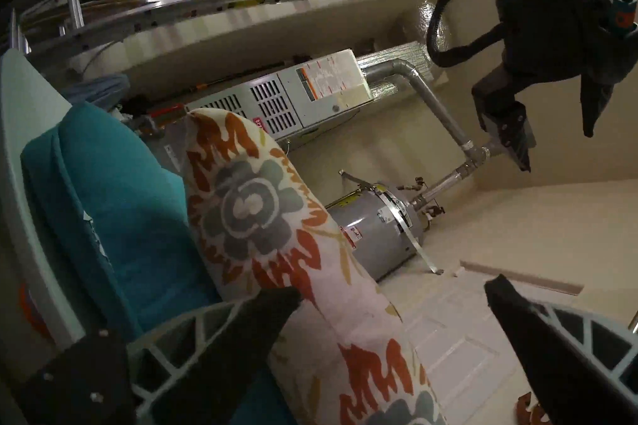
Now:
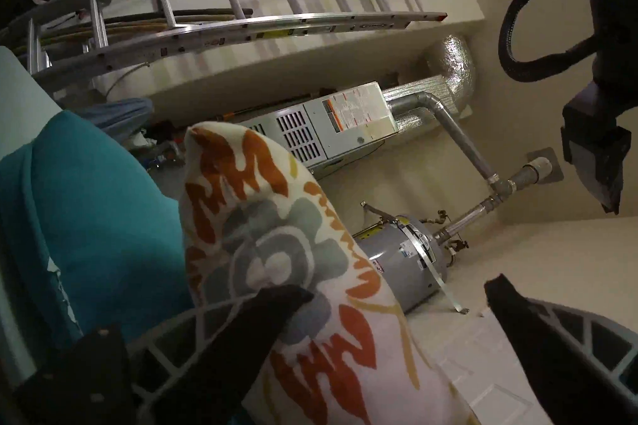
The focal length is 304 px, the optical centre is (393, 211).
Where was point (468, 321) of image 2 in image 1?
[442, 281]
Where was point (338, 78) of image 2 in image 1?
[313, 45]
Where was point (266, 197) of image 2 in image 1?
[244, 159]
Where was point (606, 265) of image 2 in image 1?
[572, 228]
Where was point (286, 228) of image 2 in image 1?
[258, 179]
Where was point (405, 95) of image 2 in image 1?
[380, 62]
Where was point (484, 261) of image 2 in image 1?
[459, 225]
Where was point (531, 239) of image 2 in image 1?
[504, 204]
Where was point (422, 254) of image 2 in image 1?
[399, 219]
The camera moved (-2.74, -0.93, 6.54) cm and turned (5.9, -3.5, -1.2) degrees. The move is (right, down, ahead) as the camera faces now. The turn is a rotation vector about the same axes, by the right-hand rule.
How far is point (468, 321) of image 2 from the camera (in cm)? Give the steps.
Match in image 1: (442, 281)
Lens distortion: small
Without the rotation = (442, 281) rotated by (-5.9, 3.5, 1.2) degrees = (461, 317)
Shift in x = 461 - 468 = -7 px, too small to triangulate
Depth by eye ≈ 175.9 cm
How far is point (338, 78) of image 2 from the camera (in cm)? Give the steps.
Match in image 1: (313, 45)
Lens distortion: too large to triangulate
Depth by eye ≈ 218.0 cm
